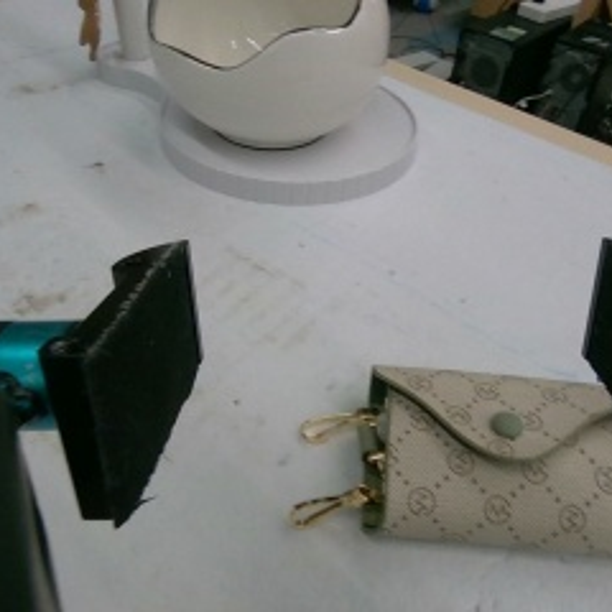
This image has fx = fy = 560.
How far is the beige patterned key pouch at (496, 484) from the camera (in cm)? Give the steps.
Physical size ≈ 5.6 cm
Edges: (491, 543), (507, 378)
Size in the image = sqrt((507 - 491)^2 + (543 - 378)^2) = 166 px
Distance from the camera = focal length * physical size / size in the image = 560 * 5.6 / 166 = 18.9 cm
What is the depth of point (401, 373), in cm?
19.8
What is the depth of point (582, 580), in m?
0.179
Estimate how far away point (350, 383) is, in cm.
22.6
